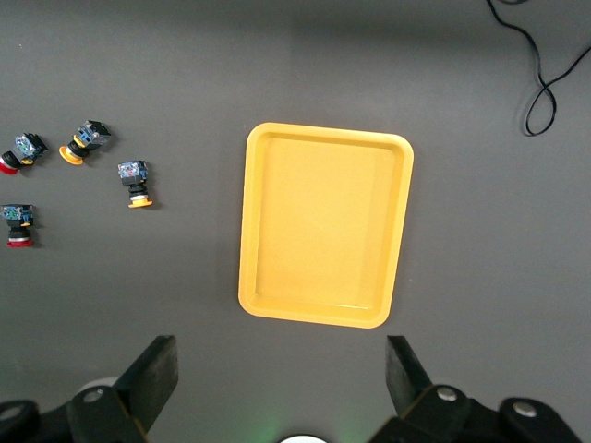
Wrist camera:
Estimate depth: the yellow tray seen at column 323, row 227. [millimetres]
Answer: 622 millimetres
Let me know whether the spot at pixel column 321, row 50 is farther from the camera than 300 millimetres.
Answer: yep
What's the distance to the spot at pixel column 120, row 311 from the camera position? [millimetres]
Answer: 688 millimetres
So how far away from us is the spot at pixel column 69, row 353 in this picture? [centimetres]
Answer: 71.7 centimetres
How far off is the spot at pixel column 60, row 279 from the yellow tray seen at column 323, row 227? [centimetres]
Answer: 51.6 centimetres
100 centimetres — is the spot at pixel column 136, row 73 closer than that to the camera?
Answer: yep
